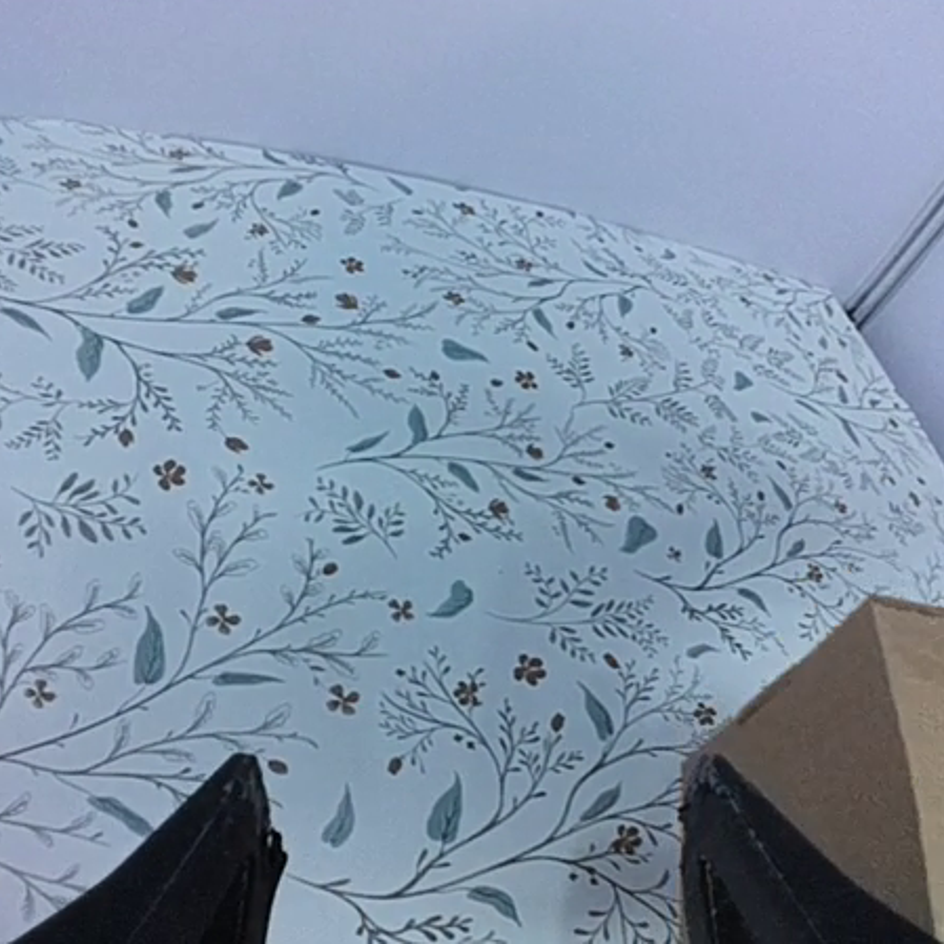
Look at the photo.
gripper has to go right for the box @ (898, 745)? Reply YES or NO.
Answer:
YES
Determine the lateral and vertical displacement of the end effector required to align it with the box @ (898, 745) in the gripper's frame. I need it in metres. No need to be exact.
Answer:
Shift 0.09 m right and 0.03 m down.
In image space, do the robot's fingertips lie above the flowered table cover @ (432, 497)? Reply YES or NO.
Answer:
NO.
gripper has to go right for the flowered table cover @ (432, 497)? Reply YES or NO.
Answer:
NO
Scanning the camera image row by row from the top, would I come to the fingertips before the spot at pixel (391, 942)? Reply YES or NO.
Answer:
YES.
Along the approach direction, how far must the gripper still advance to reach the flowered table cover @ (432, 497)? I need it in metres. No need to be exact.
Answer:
That'd be 0.27 m.
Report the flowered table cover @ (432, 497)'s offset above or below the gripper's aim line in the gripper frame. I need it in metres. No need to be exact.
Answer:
You'd move 0.11 m down.
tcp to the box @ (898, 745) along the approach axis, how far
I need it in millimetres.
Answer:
25 mm ahead.
